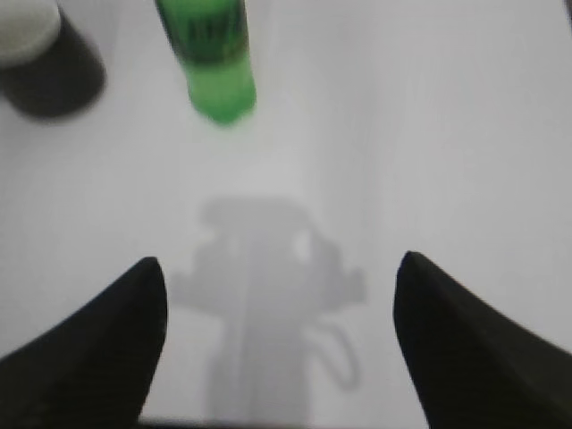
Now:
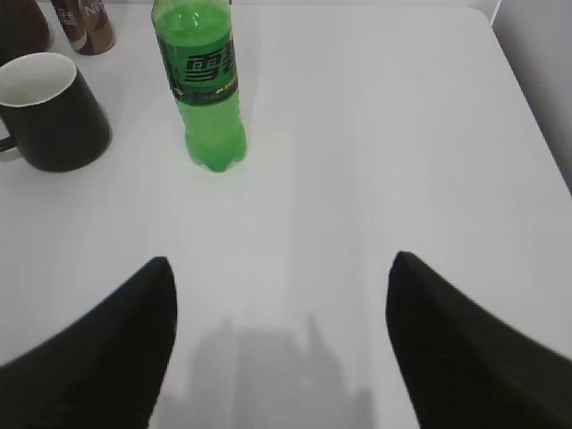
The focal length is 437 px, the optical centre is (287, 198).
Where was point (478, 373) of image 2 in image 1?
on the gripper
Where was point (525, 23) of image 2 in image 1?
out of view
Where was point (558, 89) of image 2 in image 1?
out of view
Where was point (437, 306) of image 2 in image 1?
on the gripper
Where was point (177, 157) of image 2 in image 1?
[179, 106]
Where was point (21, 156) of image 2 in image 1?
out of view
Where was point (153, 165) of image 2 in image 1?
[152, 115]
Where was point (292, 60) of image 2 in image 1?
out of view
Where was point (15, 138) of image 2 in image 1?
out of view
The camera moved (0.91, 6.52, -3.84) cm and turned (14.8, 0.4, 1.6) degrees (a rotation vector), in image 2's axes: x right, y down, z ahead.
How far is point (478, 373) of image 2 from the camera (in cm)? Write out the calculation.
Match in image 1: it moves with the camera, so can't triangulate
Depth by eye ≈ 7.6 cm
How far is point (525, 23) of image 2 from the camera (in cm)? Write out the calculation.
Match in image 1: out of view, so can't triangulate
Depth by eye ≈ 57.5 cm
